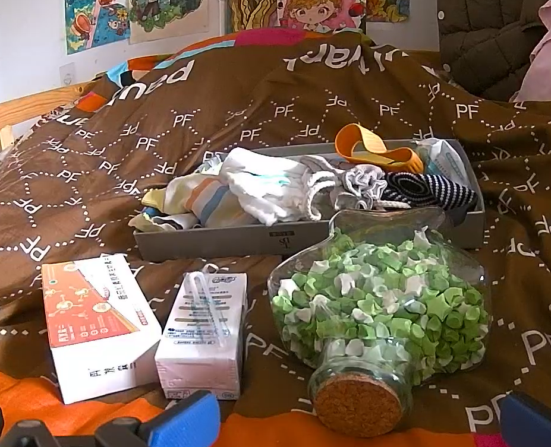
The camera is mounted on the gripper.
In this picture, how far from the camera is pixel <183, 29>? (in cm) about 122.2 cm
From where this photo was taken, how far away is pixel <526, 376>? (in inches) about 8.2 in
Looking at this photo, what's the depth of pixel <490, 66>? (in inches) about 29.1 in
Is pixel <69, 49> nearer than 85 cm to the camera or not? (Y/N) N
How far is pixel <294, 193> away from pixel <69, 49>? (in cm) about 126.2 cm
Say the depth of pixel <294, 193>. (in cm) about 41.8 cm
